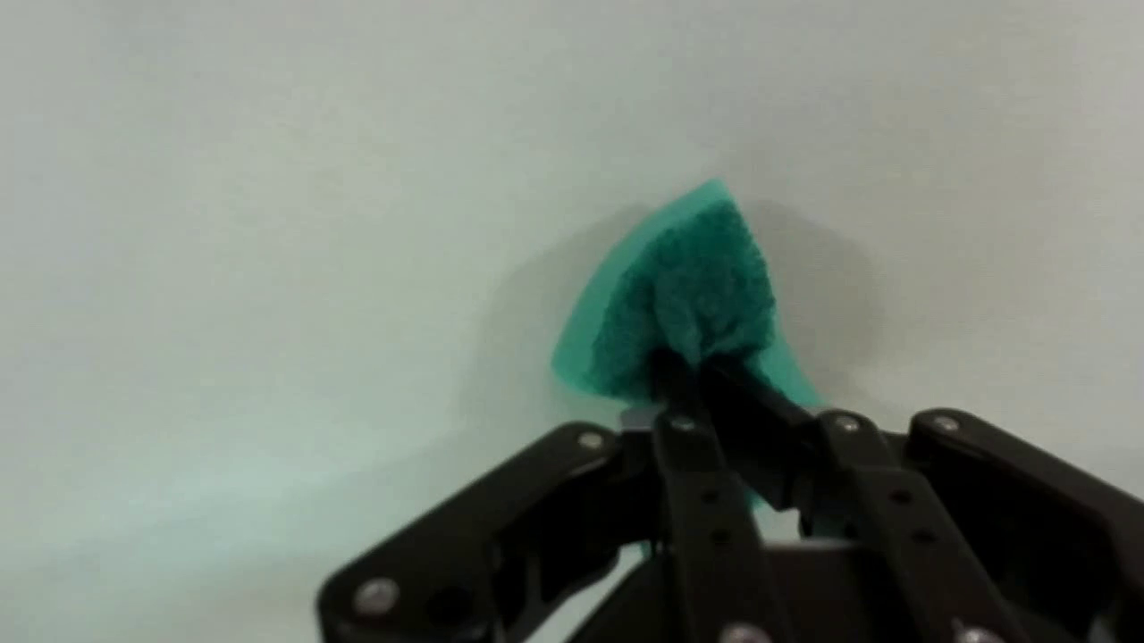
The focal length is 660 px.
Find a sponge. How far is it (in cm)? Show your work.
Location: (702, 277)
Endpoints: (556, 374), (773, 289)
Apparent size = sqrt((773 - 556)^2 + (374 - 289)^2) = 233 px
Actual size ≈ 6.0 cm
Distance = focal length * actual size / apparent size = 660 * 6.0 / 233 = 17.0 cm
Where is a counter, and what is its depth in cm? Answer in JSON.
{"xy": [269, 224], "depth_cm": 16.7}
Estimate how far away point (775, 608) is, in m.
0.07
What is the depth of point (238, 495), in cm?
17.9
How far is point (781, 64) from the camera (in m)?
0.17
